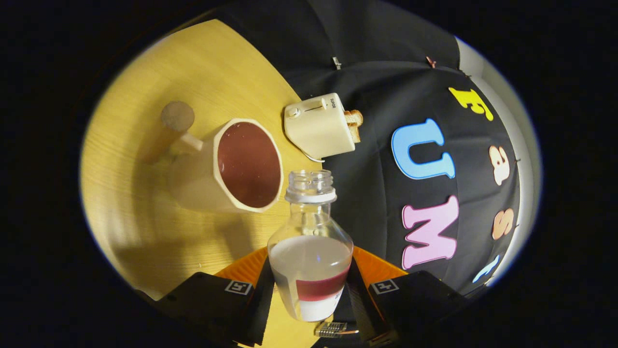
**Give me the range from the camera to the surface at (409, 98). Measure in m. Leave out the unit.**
0.609

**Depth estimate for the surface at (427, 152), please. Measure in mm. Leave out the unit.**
554

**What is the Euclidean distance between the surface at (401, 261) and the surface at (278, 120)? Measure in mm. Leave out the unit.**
762

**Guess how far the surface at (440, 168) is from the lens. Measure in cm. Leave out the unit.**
52.0

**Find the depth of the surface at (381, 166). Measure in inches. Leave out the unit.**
24.7

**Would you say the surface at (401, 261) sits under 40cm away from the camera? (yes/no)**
no

